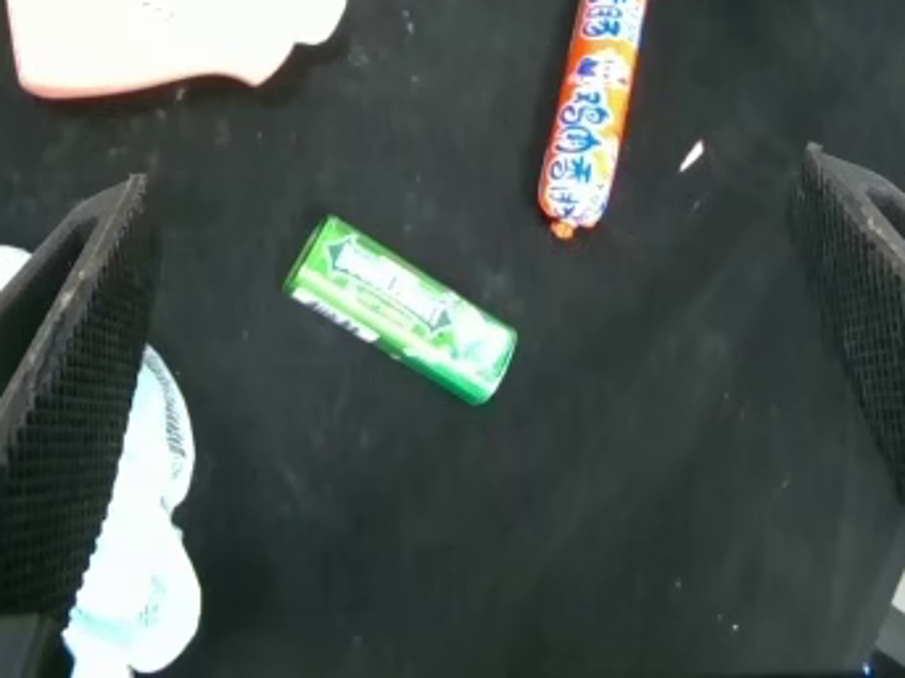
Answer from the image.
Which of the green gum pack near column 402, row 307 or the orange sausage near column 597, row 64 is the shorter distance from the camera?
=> green gum pack
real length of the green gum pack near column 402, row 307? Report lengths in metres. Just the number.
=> 0.082
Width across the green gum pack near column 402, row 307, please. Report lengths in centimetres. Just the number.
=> 2.8
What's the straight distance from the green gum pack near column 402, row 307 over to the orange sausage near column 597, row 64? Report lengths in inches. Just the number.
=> 5.4
